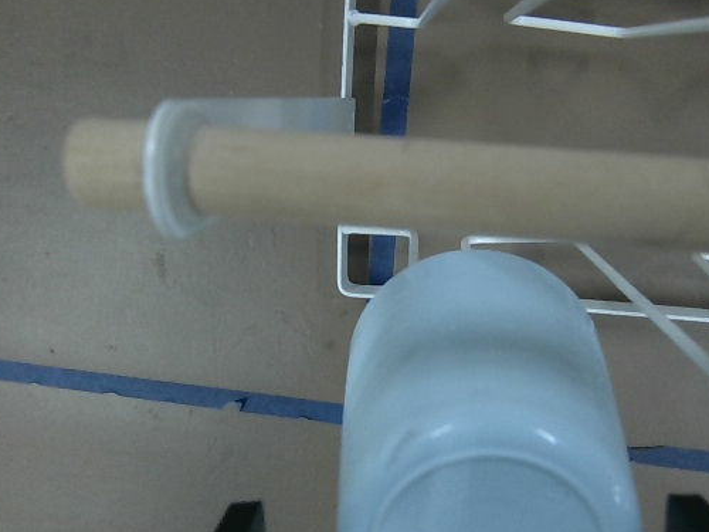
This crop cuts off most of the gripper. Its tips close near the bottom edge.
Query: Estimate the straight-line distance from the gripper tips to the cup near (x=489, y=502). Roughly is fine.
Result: Around 0.05 metres to the cup near (x=489, y=502).
